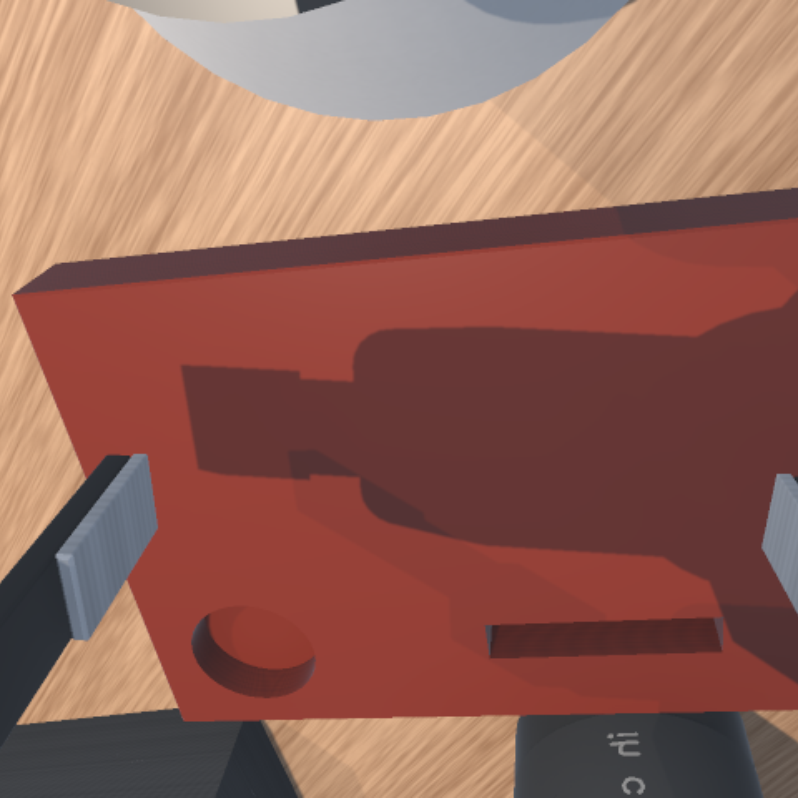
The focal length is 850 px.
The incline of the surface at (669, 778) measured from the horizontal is 90°.
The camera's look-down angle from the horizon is 60°.
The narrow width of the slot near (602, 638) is 0.9 cm.
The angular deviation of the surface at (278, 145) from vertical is 90°.
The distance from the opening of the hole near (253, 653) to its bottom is 0.8 cm.
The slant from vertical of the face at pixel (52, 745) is 0°.
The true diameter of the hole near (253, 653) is 2.7 cm.
